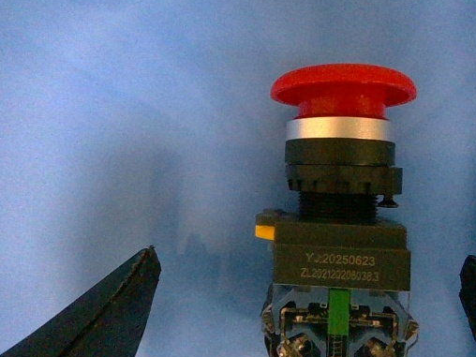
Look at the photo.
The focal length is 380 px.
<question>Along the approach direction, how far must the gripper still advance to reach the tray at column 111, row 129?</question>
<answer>4 centimeters</answer>
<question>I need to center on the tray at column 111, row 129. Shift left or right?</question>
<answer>Left</answer>
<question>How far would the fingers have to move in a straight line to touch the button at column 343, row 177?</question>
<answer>3 centimeters</answer>
